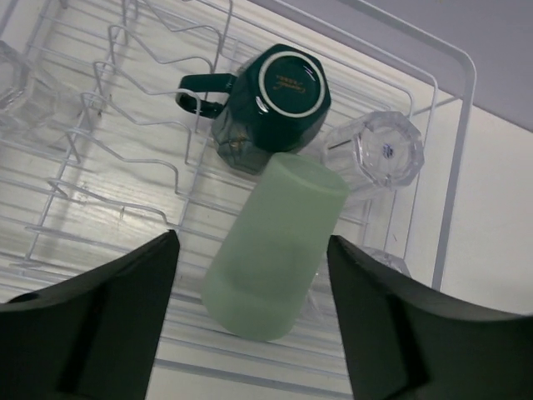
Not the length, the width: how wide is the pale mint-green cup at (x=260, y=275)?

0.070 m

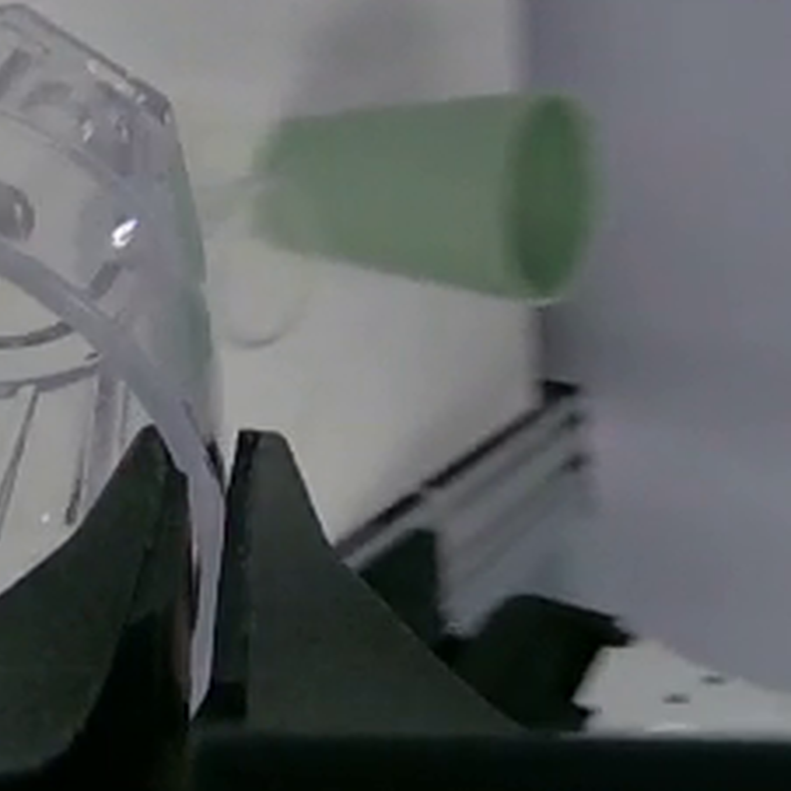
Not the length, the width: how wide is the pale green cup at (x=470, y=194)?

0.072 m

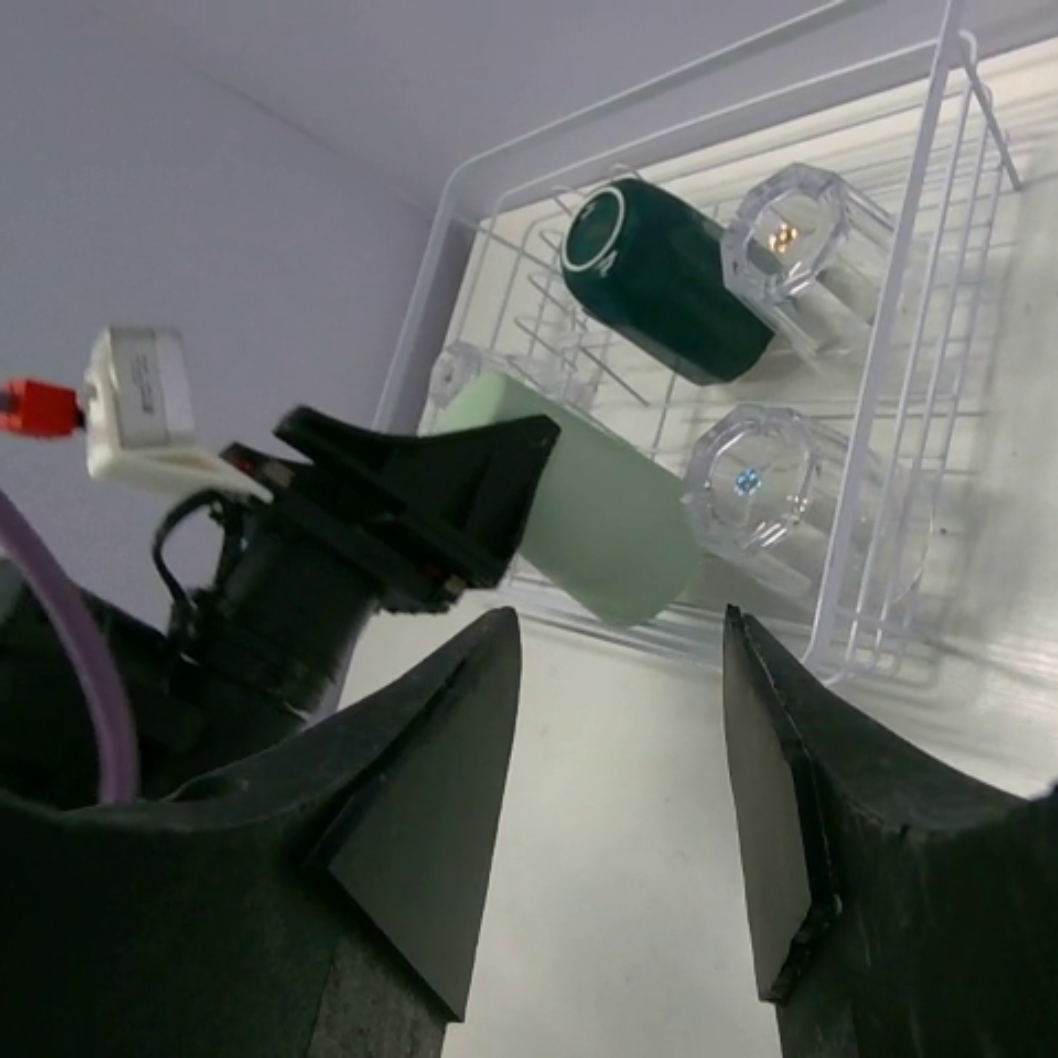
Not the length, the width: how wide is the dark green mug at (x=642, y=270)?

0.074 m

